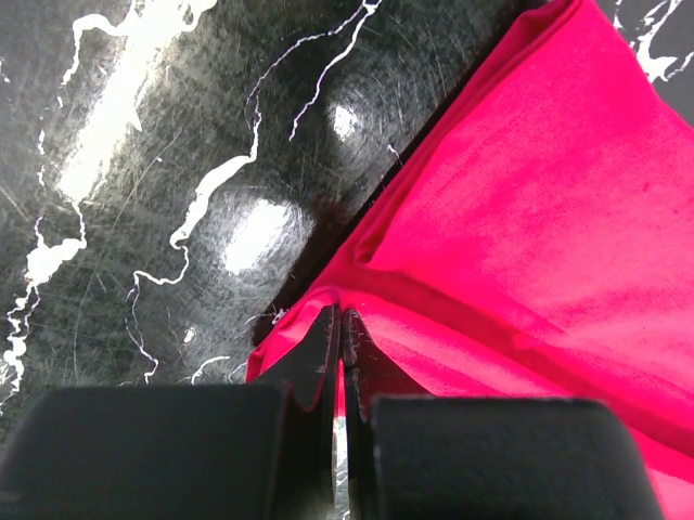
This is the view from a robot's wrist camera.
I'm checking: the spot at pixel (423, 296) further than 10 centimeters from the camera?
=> Yes.
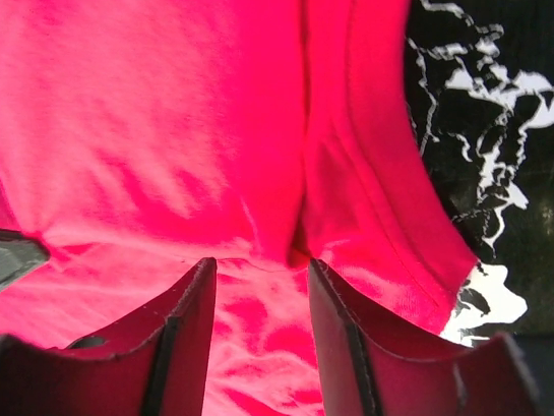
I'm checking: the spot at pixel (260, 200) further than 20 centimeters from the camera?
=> No.
